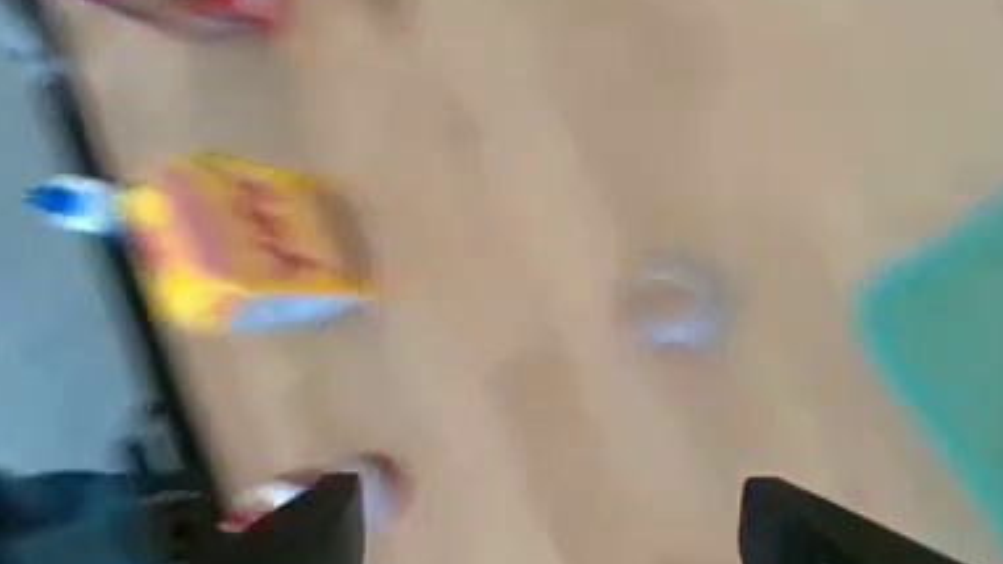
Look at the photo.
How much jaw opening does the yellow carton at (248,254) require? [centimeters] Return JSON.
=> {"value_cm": 8}
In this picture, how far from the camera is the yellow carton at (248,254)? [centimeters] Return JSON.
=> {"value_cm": 38}
